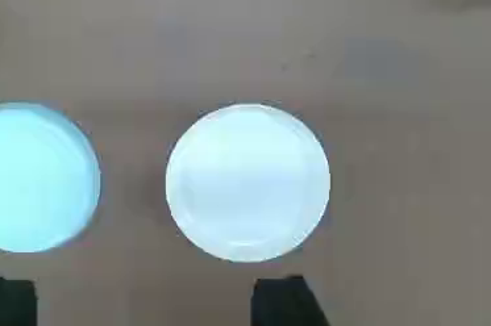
[INFO] the white plate at (248,179) distance to camera (inches): 23.2
[INFO] breadth of the white plate at (248,179) (inches): 7.3
